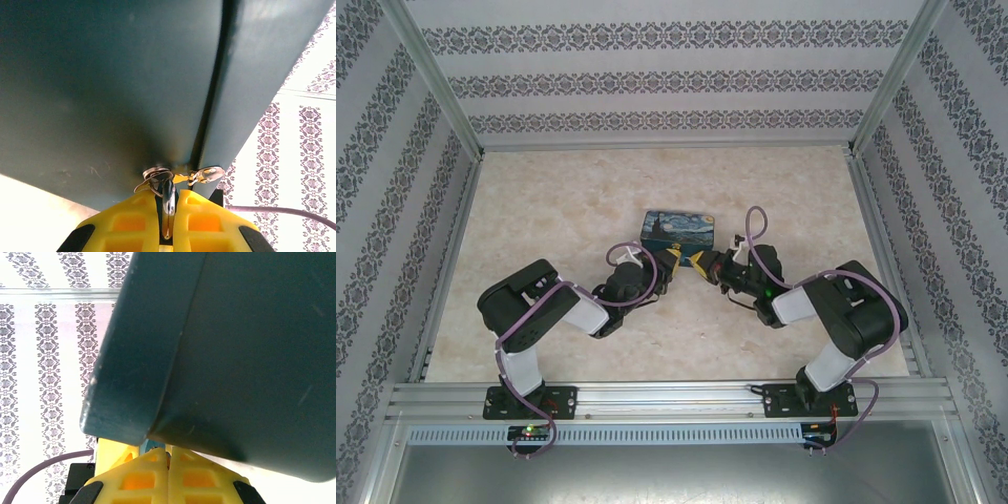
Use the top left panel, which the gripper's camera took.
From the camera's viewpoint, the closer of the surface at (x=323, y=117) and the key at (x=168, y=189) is the key at (x=168, y=189).
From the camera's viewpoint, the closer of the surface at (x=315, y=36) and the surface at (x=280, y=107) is the surface at (x=315, y=36).
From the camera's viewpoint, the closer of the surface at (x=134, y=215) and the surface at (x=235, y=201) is the surface at (x=134, y=215).
